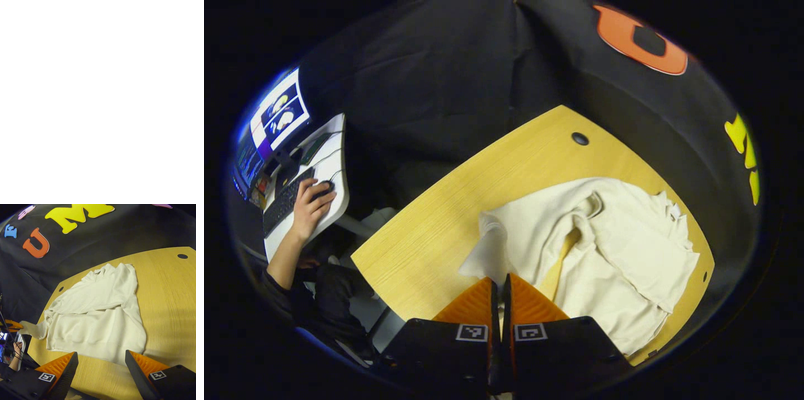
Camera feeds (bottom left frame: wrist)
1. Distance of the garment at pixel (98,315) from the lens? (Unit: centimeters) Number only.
33.5
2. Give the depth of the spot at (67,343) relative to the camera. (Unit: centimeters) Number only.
33.3
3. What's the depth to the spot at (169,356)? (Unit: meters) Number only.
0.143
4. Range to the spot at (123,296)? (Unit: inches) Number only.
12.5
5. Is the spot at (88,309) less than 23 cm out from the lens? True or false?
false
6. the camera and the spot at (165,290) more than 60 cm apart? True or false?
false
